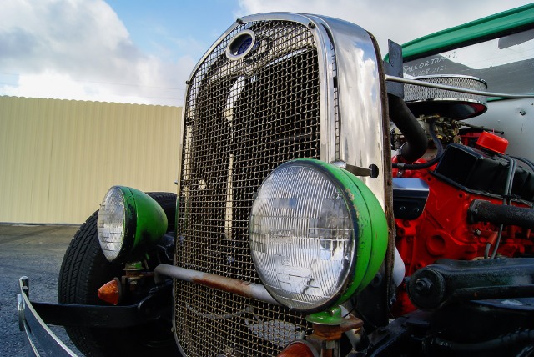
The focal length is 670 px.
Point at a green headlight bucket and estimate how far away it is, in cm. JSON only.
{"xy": [360, 223], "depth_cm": 83.7}
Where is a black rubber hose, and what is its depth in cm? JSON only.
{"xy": [407, 130], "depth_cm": 125.4}
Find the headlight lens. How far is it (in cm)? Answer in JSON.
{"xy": [316, 234], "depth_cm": 86.8}
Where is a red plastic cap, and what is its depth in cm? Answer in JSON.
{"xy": [492, 143], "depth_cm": 152.1}
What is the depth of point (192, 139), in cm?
134.3
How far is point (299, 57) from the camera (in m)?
1.104
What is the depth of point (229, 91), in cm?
122.9
